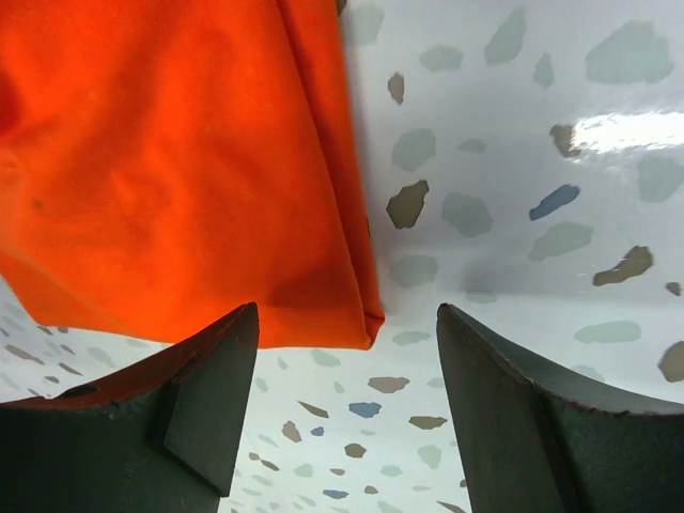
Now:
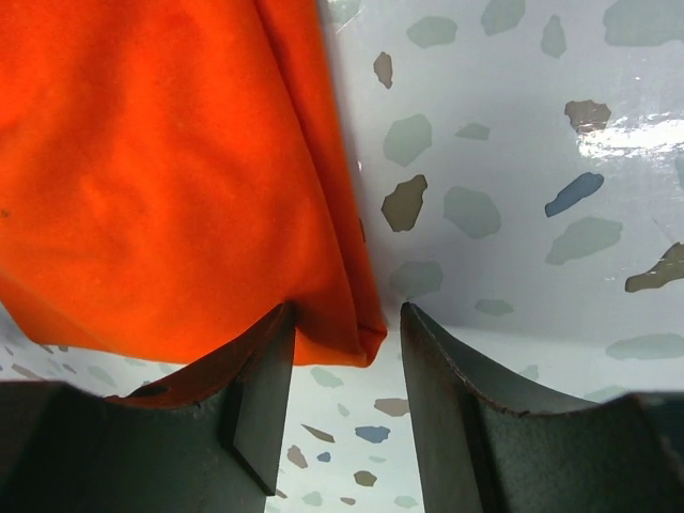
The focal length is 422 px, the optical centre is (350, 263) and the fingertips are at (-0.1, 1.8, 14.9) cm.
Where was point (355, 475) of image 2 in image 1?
[346, 447]
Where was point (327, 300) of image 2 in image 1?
[332, 289]
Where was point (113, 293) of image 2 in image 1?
[133, 278]
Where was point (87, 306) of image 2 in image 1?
[104, 289]
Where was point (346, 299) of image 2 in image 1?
[352, 288]
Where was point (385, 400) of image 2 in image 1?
[378, 378]
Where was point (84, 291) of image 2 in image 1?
[105, 276]
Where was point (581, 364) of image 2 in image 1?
[553, 347]
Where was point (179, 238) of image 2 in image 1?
[199, 230]
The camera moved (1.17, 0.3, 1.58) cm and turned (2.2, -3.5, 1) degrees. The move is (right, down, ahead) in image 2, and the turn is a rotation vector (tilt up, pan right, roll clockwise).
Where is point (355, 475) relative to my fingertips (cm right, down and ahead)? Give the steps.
Same point in image 1: (346, 447)
Lens distortion: small
Corrected for the turn = (346, 447) rotated by (-2.2, 3.5, -1) degrees = (375, 467)
Parallax in x = 375 - 355 = 20 px
Pixels from centre = 375 - 350 = 25 px
Depth = (focal length * move right - pixels from centre * move ahead) / parallax = (422 * 1.17 - 25 * 1.58) / 20 = (493.74 - 39.5) / 20 = 454.24 / 20 = 22.7 cm
Right of the camera = (x - centre x) * depth / focal length = (355 - 350) * 22.7 / 422 = 0.3 cm
Down from the camera = (y - centre y) * depth / focal length = (475 - 263) * 22.7 / 422 = 11.4 cm
Offset = (right, down, depth) - fingertips = (0.3, 11.4, 22.7) - (-0.1, 1.8, 14.9) = (0.4, 9.6, 7.8) cm
Is that point where the fingertips would close? no
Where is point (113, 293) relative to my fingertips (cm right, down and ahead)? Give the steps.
Same point in image 1: (133, 278)
Lens distortion: small
Corrected for the turn = (133, 278) rotated by (-2.2, 3.5, -1) degrees = (165, 297)
Parallax in x = 165 - 113 = 52 px
Pixels from centre = 165 - 350 = -185 px
Depth = (focal length * move right - pixels from centre * move ahead) / parallax = (422 * 1.17 - (-185) * 1.58) / 52 = (493.74 - (-292.3)) / 52 = 786.04 / 52 = 15.1 cm
Right of the camera = (x - centre x) * depth / focal length = (113 - 350) * 15.1 / 422 = -8.5 cm
Down from the camera = (y - centre y) * depth / focal length = (293 - 263) * 15.1 / 422 = 1.1 cm
Offset = (right, down, depth) - fingertips = (-8.5, 1.1, 15.1) - (-0.1, 1.8, 14.9) = (-8.4, -0.7, 0.2) cm
Is that point where the fingertips would close? no
